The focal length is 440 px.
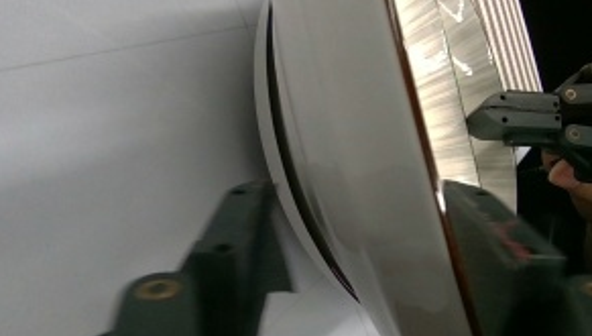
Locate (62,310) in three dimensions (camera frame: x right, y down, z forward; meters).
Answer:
(-0.057, 0.035, 0.108)

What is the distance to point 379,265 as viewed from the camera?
0.074m

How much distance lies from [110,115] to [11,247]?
0.043 m

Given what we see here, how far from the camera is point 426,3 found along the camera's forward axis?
0.227m

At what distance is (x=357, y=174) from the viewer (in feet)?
0.234

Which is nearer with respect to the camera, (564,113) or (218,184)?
(218,184)

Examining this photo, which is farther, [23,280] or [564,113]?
[564,113]

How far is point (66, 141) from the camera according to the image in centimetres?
11.8

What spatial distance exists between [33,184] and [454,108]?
0.201 metres

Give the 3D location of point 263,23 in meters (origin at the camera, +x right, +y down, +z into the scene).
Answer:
(-0.010, -0.045, 0.141)

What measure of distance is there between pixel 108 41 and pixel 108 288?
0.070 meters

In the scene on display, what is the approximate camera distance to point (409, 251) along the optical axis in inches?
2.53

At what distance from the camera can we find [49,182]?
0.113 m

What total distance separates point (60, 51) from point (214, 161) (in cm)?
5.4

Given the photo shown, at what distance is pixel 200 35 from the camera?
6.17 inches

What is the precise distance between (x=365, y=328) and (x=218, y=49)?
0.428 ft

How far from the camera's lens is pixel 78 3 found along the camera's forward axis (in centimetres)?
12.8

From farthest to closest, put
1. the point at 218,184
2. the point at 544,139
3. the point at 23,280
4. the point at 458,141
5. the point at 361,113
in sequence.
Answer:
the point at 458,141 → the point at 544,139 → the point at 218,184 → the point at 23,280 → the point at 361,113

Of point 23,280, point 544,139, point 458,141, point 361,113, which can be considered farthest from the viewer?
point 458,141

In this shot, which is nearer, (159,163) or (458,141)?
(159,163)

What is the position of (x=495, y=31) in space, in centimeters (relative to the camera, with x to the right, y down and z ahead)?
(17.0, -11.6, 37.6)

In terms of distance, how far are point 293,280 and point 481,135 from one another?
128mm

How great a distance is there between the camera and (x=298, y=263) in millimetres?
168
